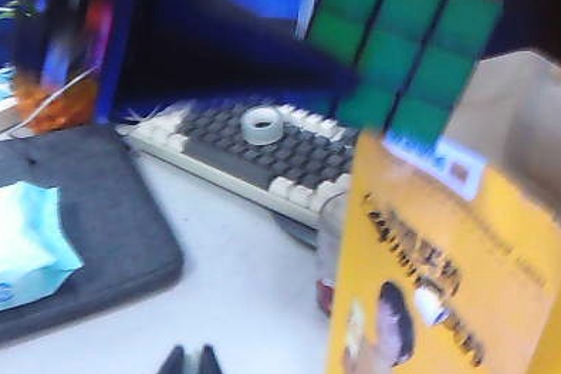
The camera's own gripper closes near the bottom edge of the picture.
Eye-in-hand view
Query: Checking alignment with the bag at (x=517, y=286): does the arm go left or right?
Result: Right
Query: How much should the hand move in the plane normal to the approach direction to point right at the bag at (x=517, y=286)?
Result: 0.103 m to the right, 0.097 m down
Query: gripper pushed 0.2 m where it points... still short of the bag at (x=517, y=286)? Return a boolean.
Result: False
